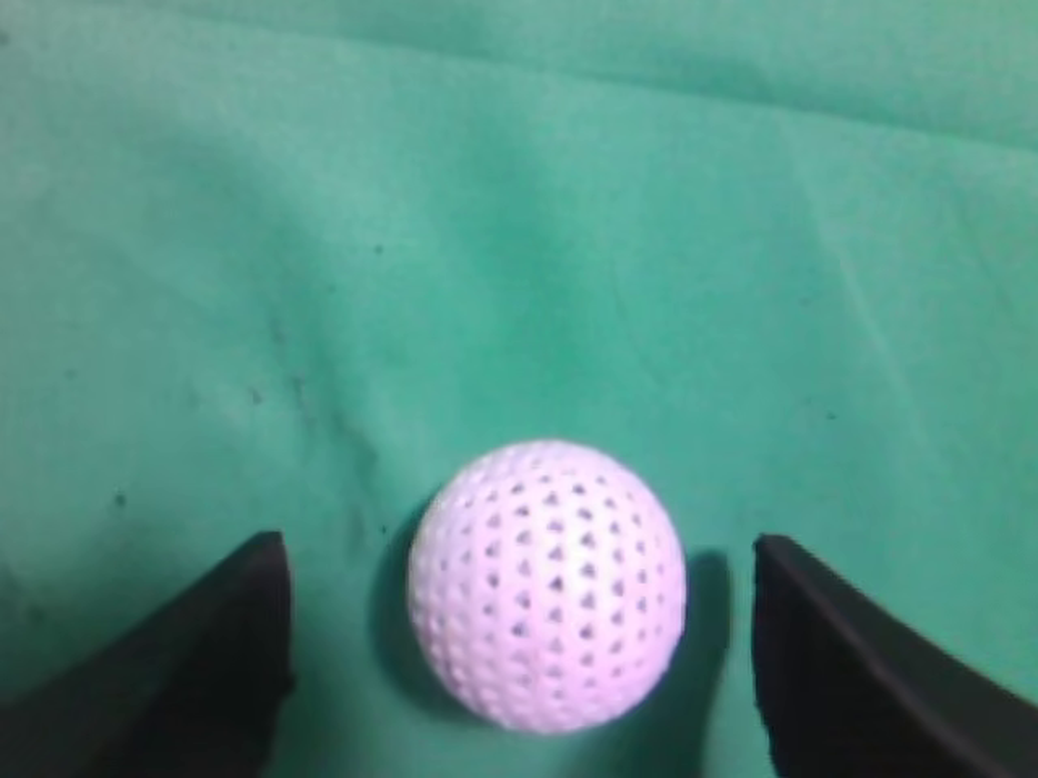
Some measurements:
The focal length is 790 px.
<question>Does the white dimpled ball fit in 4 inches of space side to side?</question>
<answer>yes</answer>
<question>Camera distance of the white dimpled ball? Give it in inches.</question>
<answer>approx. 4.0 inches</answer>
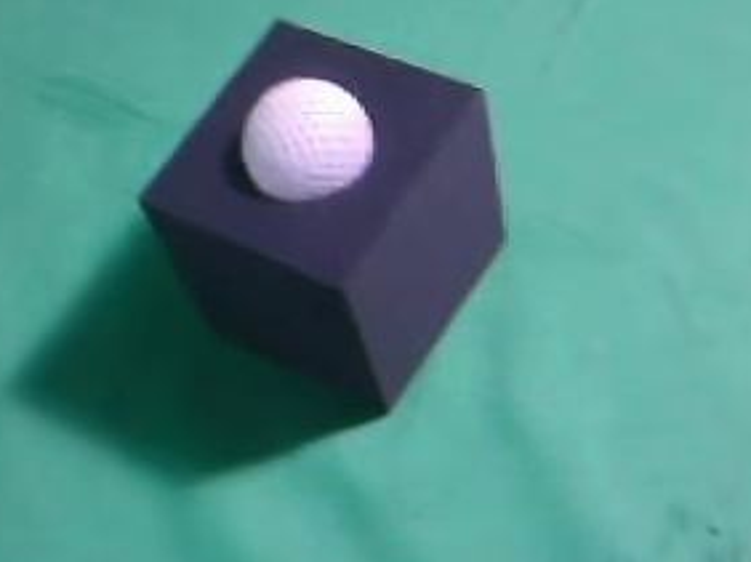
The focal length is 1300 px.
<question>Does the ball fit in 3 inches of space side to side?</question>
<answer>yes</answer>
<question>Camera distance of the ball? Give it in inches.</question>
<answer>approx. 15.3 inches</answer>
